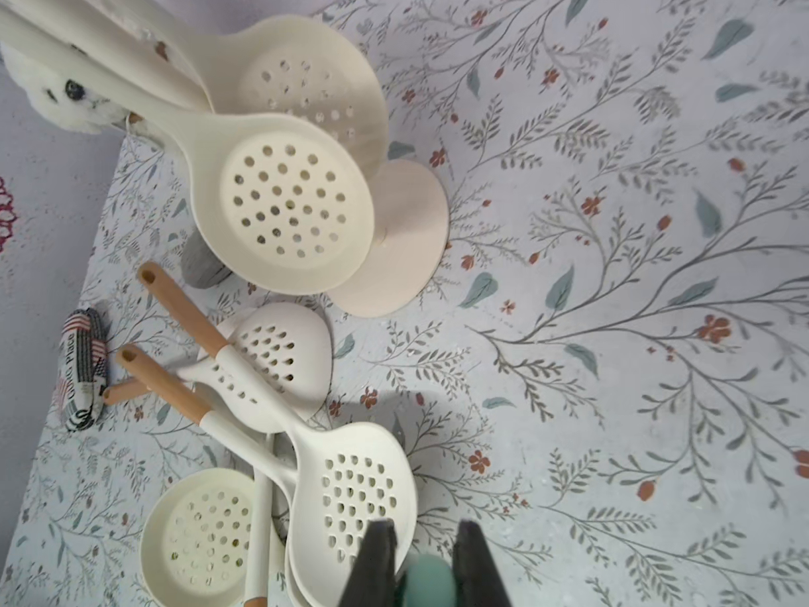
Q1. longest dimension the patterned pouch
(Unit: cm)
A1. 15.7 centimetres.

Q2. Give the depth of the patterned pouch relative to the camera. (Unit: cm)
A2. 54.9 centimetres.

